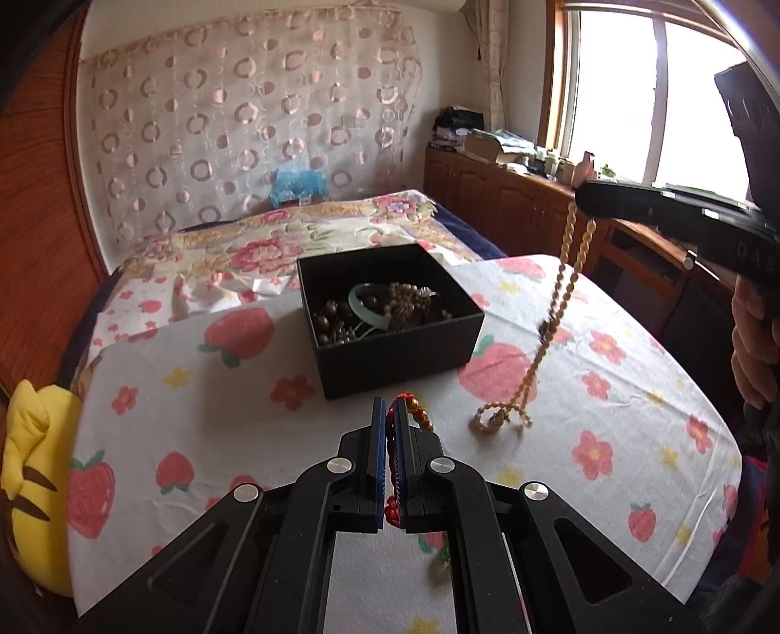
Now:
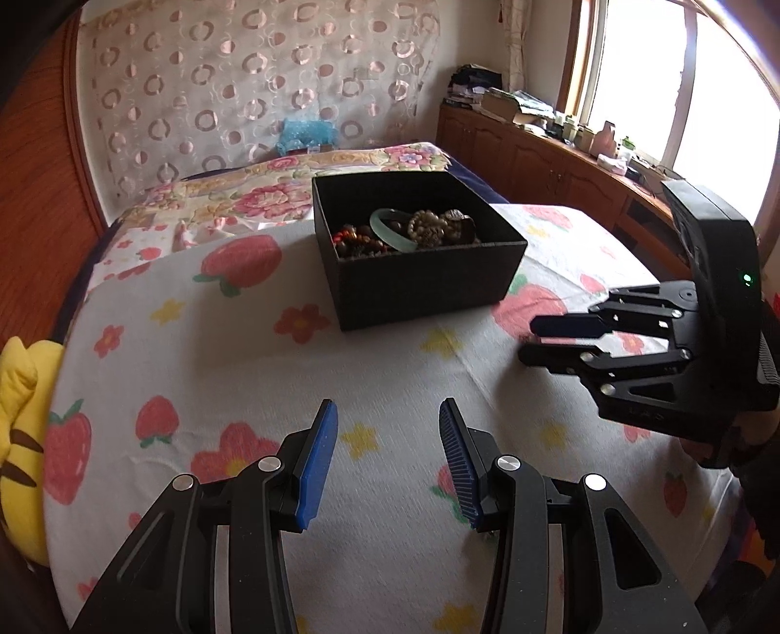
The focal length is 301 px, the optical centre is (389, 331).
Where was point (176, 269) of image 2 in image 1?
[181, 338]
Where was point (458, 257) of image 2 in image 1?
[419, 335]
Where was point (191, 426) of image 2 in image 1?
[204, 478]
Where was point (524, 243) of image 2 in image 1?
[482, 313]
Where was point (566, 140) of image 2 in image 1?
[548, 175]
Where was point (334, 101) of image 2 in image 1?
[323, 150]
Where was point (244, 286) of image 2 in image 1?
[243, 358]
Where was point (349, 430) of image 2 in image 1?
hidden
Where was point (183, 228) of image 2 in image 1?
[182, 282]
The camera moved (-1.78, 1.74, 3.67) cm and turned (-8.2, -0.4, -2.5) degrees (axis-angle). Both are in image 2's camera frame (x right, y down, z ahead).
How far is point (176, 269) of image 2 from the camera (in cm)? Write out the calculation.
In image 1: (181, 338)
Lens distortion: too large to triangulate
Depth by eye ≈ 22.4 cm
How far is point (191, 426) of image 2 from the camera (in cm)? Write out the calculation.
In image 1: (204, 478)
Lens distortion: too large to triangulate
Depth by eye ≈ 13.8 cm
